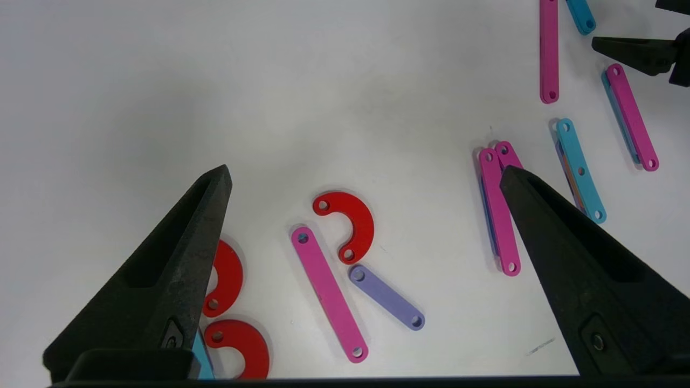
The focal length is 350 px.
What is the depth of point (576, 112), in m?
0.387
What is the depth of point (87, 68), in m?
0.292
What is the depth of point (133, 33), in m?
0.302
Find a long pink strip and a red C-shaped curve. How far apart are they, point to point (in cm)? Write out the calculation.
Long pink strip: pixel (489, 165), depth: about 34.8 cm
Red C-shaped curve: pixel (336, 201), depth: about 32.1 cm
Offset in the image plane: about 15.7 cm
Depth offset = 34.8 - 32.1 = 2.7 cm
Distance = sqrt(offset in the image plane^2 + depth offset^2) = sqrt(15.7^2 + 2.7^2) = 15.9 cm
